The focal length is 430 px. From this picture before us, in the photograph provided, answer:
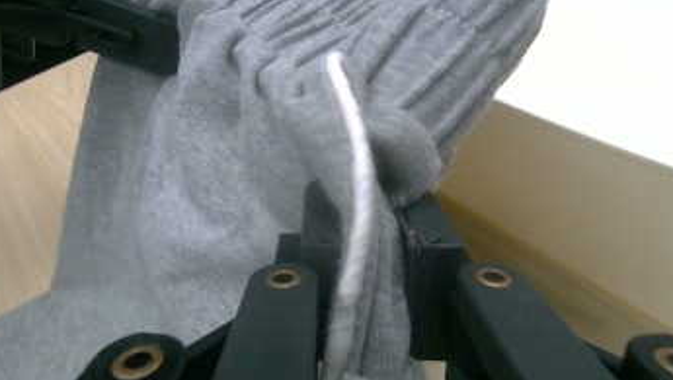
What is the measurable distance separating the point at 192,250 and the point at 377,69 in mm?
77

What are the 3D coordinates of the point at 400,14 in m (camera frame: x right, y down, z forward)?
(0.015, -0.040, 0.096)

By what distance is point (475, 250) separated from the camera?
23.6 cm

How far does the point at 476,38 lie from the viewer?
0.094 metres

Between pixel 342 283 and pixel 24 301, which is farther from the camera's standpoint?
pixel 24 301

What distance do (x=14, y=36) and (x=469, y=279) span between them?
0.167 metres

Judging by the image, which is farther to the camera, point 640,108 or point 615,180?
point 640,108

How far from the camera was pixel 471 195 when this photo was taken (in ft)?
0.783

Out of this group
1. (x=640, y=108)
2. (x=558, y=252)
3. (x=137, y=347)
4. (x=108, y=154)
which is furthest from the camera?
(x=640, y=108)

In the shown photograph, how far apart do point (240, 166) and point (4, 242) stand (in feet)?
0.827

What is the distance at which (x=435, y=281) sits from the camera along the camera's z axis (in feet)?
0.256

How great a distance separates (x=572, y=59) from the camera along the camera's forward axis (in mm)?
329

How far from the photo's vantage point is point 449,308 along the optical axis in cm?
7.7

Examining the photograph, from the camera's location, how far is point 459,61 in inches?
3.73

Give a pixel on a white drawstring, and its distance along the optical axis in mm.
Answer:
[359,178], 81 mm

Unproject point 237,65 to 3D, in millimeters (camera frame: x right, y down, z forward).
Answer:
(-32, -41, 136)

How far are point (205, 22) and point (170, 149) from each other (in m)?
0.047

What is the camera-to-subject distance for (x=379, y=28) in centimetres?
9.9
